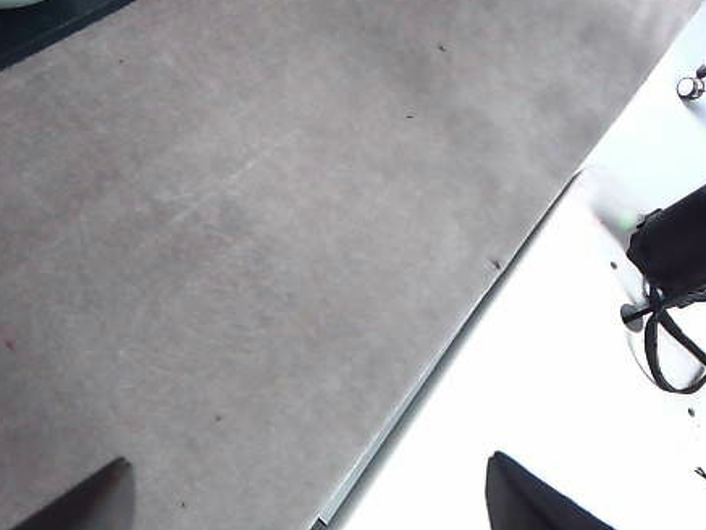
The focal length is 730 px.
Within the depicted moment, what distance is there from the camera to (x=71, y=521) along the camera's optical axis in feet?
0.309

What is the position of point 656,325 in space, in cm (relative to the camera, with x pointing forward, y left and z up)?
(49.5, -19.9, -4.0)

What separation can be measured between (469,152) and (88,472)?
12.19 inches

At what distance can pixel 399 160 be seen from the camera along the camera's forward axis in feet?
1.472

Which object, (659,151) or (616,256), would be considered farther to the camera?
(659,151)

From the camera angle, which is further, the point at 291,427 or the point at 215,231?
the point at 215,231

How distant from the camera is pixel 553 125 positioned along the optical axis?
21.26 inches

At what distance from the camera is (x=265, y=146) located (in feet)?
1.313

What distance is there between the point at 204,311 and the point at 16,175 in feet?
0.336

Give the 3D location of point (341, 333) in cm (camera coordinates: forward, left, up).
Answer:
(37.4, 0.6, -3.5)

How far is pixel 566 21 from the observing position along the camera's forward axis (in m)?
0.606

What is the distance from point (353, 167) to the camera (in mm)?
427

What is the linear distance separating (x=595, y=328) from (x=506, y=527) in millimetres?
383

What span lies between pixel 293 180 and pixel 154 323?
0.390ft

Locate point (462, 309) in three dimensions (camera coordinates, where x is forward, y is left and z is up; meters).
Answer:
(0.422, -0.063, -0.026)

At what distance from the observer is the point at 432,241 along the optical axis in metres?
0.434

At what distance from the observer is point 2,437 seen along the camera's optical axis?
0.275 m

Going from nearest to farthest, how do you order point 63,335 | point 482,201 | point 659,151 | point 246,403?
point 63,335
point 246,403
point 482,201
point 659,151

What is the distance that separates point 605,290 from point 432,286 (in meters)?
0.140

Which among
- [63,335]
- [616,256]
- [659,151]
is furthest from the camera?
[659,151]

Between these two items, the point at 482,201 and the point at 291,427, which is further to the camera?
the point at 482,201

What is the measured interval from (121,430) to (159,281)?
7.2 centimetres

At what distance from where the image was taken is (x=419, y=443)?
370 millimetres
